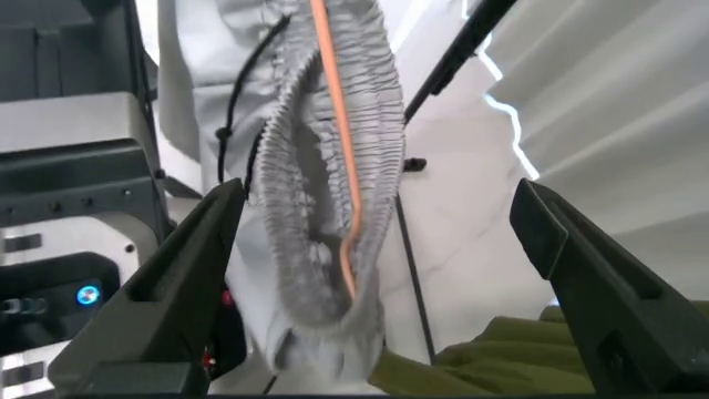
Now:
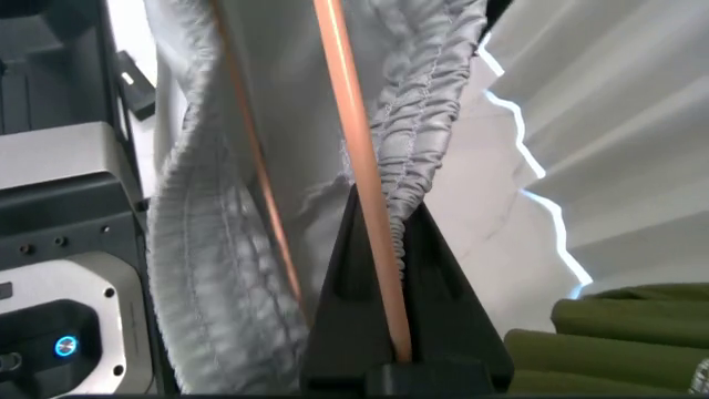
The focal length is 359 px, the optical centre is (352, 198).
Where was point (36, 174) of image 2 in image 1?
[65, 137]
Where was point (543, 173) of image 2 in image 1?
[537, 175]
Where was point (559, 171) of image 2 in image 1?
[555, 173]
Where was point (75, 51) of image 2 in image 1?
[104, 28]
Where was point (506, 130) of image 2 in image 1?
[502, 133]
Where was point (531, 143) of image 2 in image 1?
[526, 145]
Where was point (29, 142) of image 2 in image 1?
[60, 107]
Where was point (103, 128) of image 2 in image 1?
[128, 98]
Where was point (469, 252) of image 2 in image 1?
[460, 248]
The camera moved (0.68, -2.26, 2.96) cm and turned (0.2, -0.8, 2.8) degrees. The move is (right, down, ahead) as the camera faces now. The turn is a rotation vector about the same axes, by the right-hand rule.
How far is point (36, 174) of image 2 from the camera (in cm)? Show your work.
Match in image 1: (65, 137)
Lens distortion: small
Corrected for the turn = (65, 137) rotated by (-0.2, 0.8, -2.8) degrees = (71, 153)
Shift in x = 71 - 36 = 35 px
Pixels from centre = 71 - 352 = -281 px
Depth = (focal length * move right - pixels from centre * move ahead) / shift = (359 * 0.68 - (-281) * 2.96) / 35 = (244.12 - (-831.76)) / 35 = 1075.88 / 35 = 30.7 cm
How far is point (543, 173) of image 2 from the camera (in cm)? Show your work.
Match in image 1: (537, 175)
Lens distortion: small
Corrected for the turn = (537, 175) rotated by (-0.2, 0.8, -2.8) degrees = (542, 167)
Shift in y = 167 - 173 = -6 px, too small to triangulate
Depth by eye ≈ 129.7 cm
